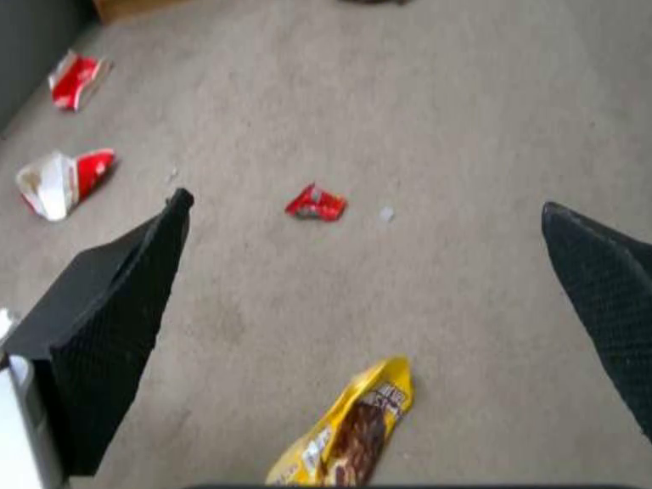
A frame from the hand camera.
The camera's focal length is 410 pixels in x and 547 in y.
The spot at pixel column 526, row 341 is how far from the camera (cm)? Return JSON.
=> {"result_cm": 37.4}
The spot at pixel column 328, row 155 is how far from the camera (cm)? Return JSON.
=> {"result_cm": 60.7}
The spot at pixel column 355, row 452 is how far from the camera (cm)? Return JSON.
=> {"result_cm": 35.1}
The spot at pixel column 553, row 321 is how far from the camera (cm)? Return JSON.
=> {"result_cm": 37.7}
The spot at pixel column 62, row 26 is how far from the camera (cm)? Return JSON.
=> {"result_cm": 114.0}
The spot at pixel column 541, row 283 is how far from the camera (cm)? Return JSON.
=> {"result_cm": 40.1}
